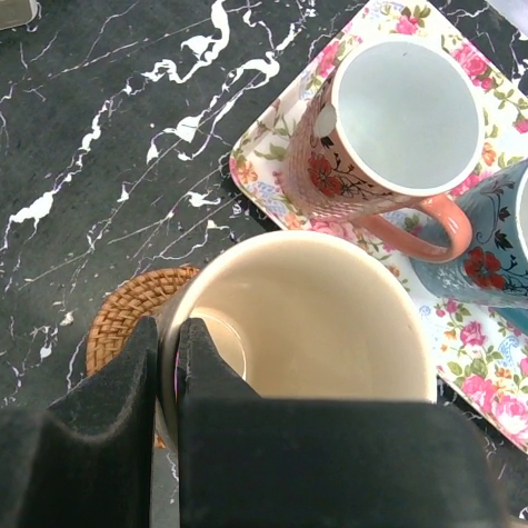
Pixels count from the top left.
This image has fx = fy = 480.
To fit around the small cup at column 388, row 138, the fingers should spread 8.5 centimeters.
From the camera's viewpoint, the closer of the reddish handle and the woven coaster is the reddish handle.
